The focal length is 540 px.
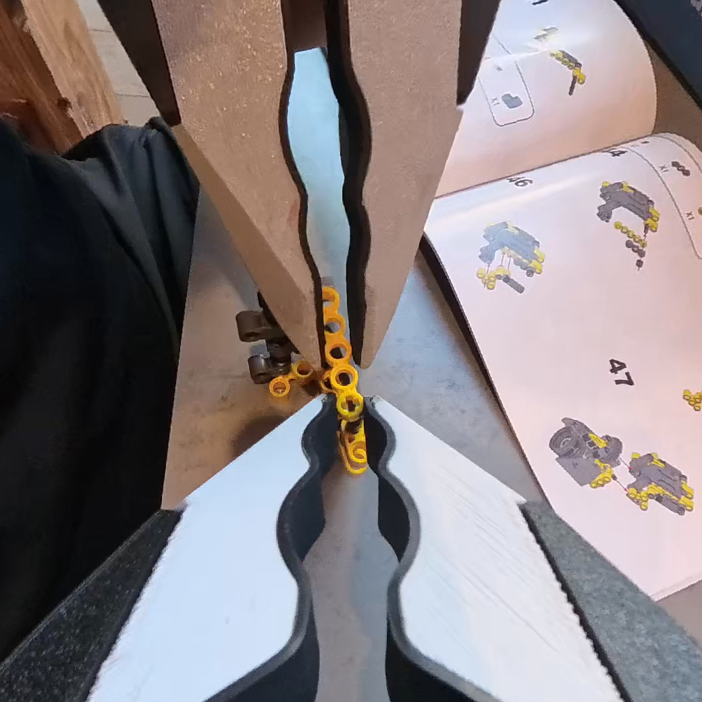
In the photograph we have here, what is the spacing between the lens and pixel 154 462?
0.232 meters

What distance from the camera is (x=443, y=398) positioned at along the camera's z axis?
0.211 meters

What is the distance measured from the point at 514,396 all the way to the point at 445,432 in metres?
0.030

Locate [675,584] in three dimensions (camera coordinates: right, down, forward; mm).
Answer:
(118, 85, 182)

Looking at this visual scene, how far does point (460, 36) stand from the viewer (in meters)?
0.130

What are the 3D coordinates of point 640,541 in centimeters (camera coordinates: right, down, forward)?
(10.7, 7.1, 18.8)

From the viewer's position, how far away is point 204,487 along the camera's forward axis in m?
0.098

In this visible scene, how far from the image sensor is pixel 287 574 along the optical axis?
0.077 m

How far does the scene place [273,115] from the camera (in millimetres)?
126

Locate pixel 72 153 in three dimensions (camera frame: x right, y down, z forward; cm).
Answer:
(-18.5, -12.3, 39.8)

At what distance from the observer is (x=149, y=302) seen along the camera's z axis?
0.285 metres

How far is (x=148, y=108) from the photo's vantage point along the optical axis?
118.2 centimetres

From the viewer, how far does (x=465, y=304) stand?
21.8cm
